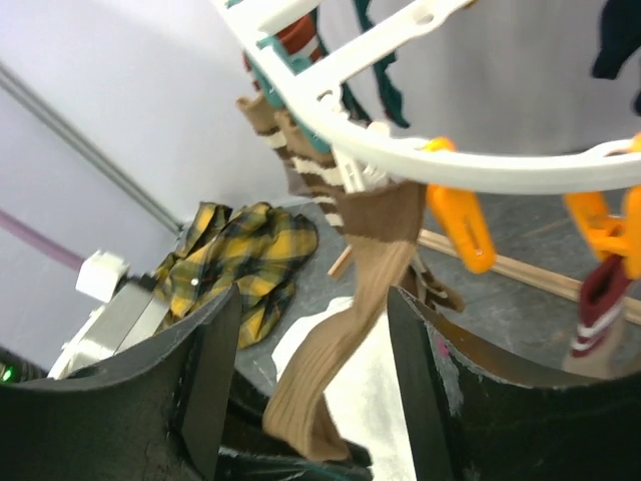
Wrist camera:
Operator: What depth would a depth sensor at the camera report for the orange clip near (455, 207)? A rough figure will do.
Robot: 0.16 metres
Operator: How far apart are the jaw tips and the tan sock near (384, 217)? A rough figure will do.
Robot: 0.06 metres
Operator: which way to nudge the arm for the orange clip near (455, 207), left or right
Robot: right
